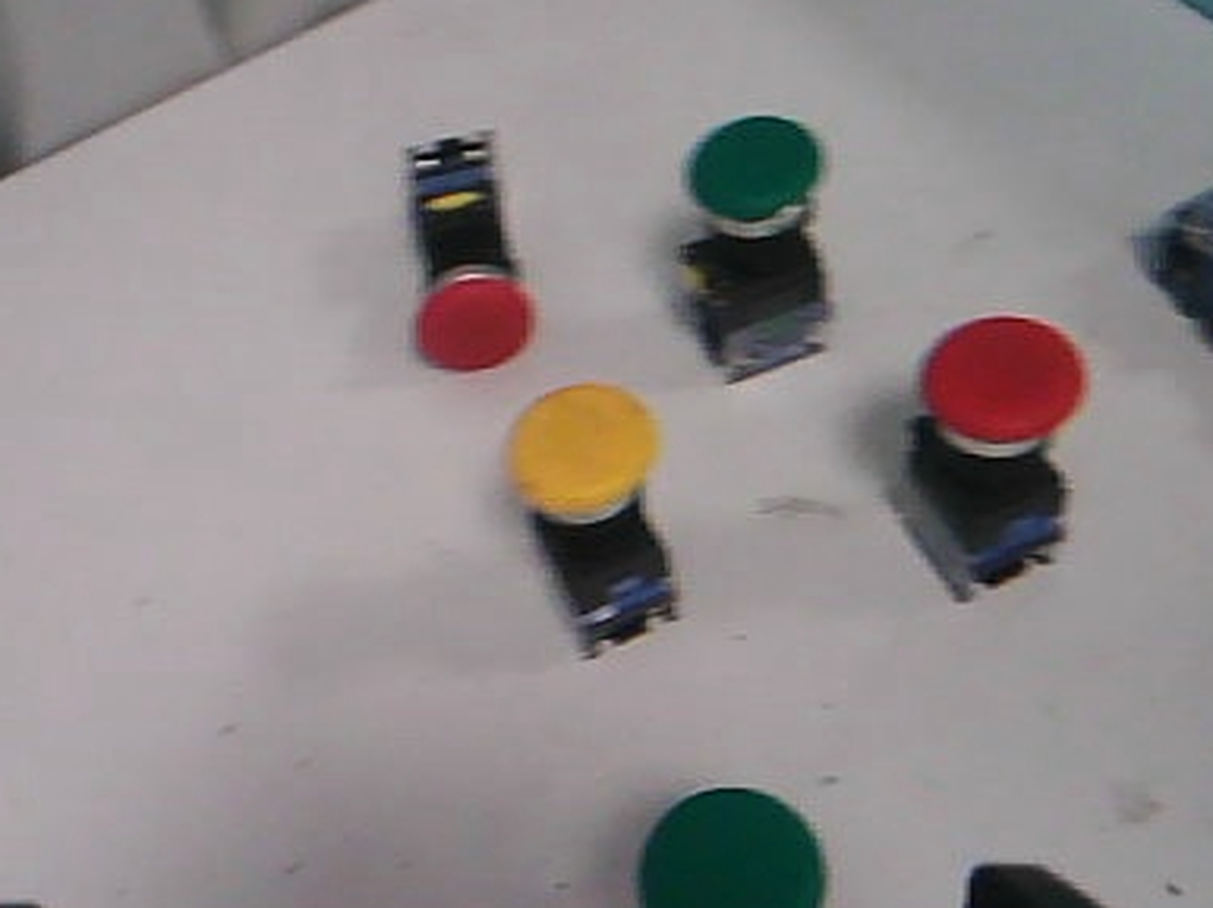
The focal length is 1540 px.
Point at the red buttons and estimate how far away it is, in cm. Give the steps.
Location: (474, 320)
Edges: (417, 323), (534, 323)
Size in the image = 534 - 417 = 117 px
Physical size ~ 3.6 cm
Depth = focal length * physical size / size in the image = 1540 * 3.6 / 117 = 47.4 cm
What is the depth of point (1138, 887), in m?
0.375
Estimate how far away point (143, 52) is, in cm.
56.3
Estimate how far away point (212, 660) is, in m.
0.441
